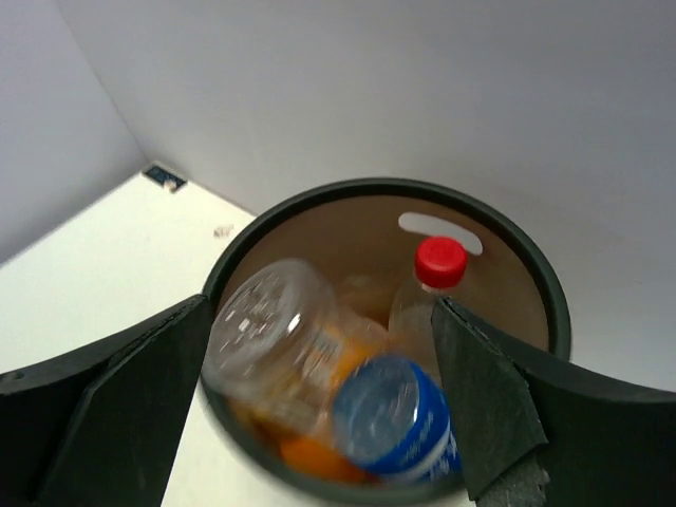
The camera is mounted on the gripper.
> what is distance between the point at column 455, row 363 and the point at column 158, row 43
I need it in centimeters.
55.0 cm
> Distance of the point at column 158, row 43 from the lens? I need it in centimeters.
50.6 cm
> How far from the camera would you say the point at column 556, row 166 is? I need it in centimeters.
27.7 cm
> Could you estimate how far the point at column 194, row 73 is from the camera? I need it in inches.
19.6 in
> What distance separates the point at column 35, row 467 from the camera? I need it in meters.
0.065 m
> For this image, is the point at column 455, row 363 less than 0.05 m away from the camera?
No
